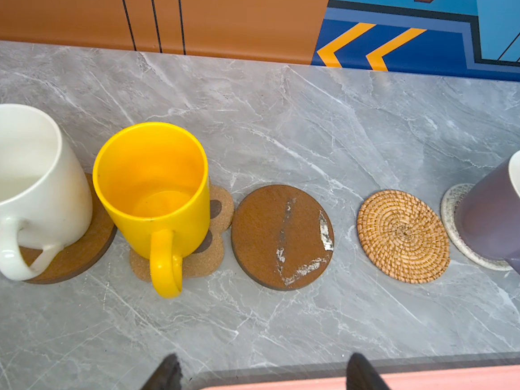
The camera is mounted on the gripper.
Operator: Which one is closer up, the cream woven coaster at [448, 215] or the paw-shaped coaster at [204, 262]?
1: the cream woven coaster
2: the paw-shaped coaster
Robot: 2
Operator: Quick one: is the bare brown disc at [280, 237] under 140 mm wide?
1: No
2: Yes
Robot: 2
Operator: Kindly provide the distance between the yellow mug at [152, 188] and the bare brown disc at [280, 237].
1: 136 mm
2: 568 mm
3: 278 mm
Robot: 1
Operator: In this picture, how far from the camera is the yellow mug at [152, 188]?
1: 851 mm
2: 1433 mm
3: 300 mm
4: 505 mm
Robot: 3
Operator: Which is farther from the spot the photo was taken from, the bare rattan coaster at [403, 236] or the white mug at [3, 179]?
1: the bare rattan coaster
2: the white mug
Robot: 1
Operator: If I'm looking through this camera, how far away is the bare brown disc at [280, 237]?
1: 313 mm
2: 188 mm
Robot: 1
